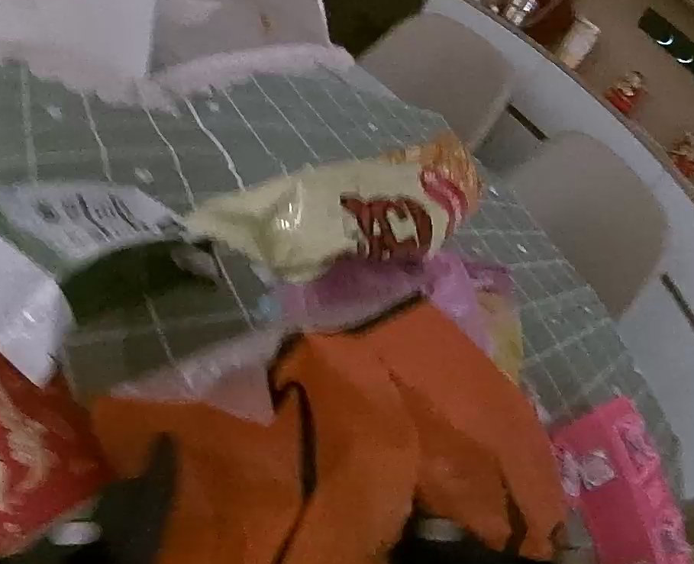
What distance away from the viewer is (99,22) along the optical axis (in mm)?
321

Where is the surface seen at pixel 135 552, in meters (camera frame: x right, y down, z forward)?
(-0.034, 0.045, 0.063)

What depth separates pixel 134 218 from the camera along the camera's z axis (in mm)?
184

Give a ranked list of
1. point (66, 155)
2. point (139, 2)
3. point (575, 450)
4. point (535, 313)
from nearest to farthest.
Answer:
point (66, 155) < point (575, 450) < point (139, 2) < point (535, 313)

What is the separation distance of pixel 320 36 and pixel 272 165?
0.38 meters

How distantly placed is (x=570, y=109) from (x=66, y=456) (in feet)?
4.10

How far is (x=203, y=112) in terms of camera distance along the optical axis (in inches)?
14.50

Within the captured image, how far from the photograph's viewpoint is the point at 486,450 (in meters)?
0.10

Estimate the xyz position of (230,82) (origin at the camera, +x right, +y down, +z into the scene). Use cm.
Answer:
(-10.7, -20.3, 43.1)

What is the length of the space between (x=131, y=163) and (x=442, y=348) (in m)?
0.26

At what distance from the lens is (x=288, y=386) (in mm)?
93

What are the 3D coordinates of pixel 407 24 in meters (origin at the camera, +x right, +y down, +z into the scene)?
(0.185, -0.671, 1.092)

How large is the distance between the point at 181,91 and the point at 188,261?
20.7 cm

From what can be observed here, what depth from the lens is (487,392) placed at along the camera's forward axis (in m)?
0.10

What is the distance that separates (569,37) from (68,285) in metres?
1.51

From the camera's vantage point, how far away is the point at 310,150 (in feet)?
1.33

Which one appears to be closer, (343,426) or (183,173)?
(343,426)

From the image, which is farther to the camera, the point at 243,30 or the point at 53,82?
the point at 243,30

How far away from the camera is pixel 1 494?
9.2 cm

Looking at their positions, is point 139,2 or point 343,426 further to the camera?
point 139,2

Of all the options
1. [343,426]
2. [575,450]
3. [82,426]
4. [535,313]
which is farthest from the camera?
[535,313]

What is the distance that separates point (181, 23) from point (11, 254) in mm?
427

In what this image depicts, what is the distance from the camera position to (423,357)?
0.10 m
